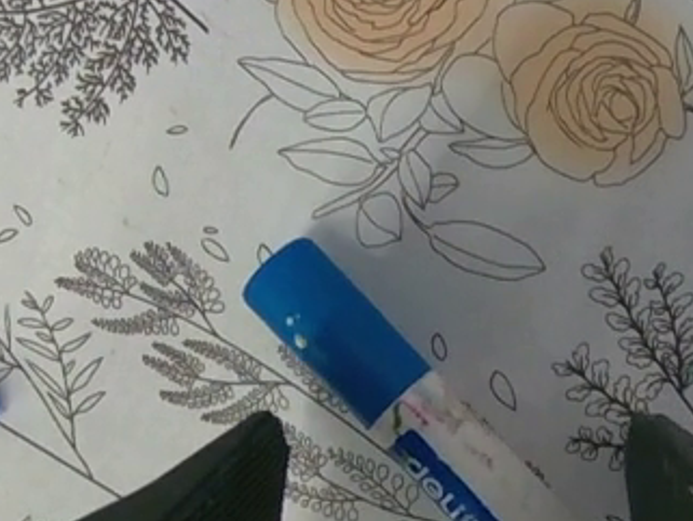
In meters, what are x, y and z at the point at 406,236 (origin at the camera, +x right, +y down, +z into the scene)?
(0.011, -0.004, 0.159)

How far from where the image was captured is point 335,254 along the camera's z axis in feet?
0.537

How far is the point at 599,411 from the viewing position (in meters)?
0.149

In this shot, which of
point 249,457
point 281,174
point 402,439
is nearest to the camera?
point 249,457

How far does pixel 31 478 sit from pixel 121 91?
7.6cm

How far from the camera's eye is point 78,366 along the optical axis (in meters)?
0.182

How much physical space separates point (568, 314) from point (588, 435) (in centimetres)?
2.0

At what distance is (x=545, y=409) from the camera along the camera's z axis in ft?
0.498

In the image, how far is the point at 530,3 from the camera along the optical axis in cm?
15.1

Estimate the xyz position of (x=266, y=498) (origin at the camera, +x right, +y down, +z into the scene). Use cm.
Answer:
(-1.1, 3.4, 13.5)

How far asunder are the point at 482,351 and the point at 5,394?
0.095m

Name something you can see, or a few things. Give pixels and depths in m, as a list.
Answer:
- lone white pen (469, 478): 0.147 m
- blue cap (324, 321): 0.150 m

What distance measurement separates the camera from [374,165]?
161 mm

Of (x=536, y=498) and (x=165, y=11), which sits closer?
(x=536, y=498)

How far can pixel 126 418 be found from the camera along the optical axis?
179 mm

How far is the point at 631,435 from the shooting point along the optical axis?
0.465 feet

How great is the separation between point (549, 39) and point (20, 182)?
10.2 centimetres

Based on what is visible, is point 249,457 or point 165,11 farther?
point 165,11
